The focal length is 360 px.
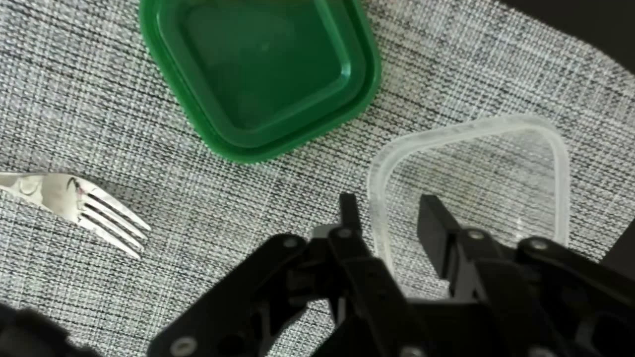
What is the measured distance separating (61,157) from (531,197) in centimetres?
24.1

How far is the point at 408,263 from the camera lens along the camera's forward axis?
20.5 cm

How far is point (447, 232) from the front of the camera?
13.3 centimetres

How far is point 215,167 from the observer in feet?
0.59

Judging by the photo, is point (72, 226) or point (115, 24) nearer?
point (115, 24)

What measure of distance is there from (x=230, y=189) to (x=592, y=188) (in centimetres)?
19.9

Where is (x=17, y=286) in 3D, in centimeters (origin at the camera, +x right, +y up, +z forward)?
(-15.4, -5.4, 18.6)

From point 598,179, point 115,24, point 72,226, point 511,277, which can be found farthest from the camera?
point 598,179

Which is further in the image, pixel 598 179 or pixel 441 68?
pixel 598 179

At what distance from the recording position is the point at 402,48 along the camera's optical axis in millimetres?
174

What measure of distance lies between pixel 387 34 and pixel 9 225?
0.20 metres

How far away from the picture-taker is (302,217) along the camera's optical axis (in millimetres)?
191

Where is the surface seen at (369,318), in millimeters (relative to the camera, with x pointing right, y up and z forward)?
(11, -30, 78)

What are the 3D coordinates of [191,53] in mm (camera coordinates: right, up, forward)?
(-56, 56, 161)

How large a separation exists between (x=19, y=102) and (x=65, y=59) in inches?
1.15

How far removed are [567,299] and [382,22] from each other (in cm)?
13.3

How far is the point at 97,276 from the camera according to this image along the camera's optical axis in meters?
0.19

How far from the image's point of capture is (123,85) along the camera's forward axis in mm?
166

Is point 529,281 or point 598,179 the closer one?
point 529,281

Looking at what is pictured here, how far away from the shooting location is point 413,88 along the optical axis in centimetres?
18.0

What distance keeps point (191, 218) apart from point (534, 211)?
0.19 meters

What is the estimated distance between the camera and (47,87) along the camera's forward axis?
163 mm

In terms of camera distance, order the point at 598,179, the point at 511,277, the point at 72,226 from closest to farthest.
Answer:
the point at 511,277 → the point at 72,226 → the point at 598,179
